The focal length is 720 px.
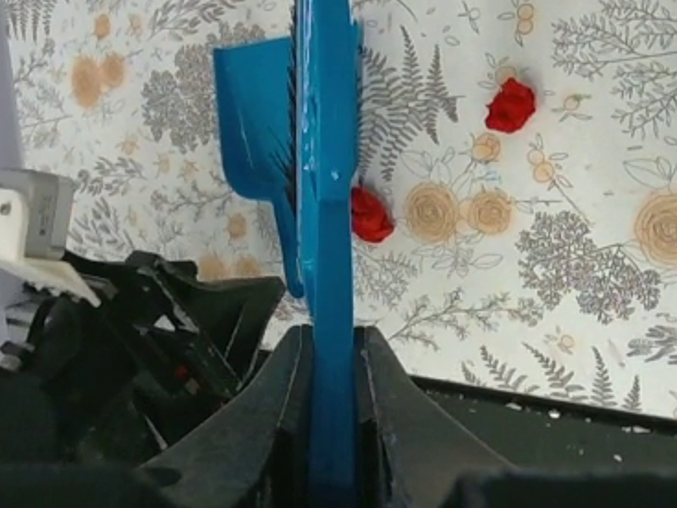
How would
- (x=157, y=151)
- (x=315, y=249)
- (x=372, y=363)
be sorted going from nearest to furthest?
(x=372, y=363), (x=315, y=249), (x=157, y=151)

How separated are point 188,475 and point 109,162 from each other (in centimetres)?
61.7

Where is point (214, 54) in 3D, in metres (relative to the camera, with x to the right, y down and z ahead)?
(-0.093, -0.149, 0.538)

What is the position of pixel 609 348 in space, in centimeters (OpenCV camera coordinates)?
(15.8, 5.5, 41.7)

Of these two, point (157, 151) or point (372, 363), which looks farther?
point (157, 151)

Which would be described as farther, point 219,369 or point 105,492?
point 219,369

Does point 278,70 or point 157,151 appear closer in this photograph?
point 278,70

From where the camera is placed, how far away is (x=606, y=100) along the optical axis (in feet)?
1.29

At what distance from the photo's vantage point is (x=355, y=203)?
47.6 cm

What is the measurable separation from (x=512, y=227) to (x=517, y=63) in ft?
0.32

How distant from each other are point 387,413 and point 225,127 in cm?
46.4

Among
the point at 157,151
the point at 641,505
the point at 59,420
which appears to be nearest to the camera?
the point at 641,505

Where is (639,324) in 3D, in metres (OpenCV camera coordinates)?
(0.170, 0.040, 0.405)

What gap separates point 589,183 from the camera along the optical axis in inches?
16.01

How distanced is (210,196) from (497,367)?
26.7cm

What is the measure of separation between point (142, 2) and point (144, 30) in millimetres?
22

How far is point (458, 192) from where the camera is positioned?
45.5cm

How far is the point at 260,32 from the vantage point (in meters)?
0.52

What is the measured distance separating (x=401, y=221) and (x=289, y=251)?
93mm

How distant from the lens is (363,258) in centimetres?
50.7

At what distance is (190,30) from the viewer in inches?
22.16

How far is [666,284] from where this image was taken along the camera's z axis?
0.39 metres

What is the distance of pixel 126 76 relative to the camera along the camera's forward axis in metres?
0.62
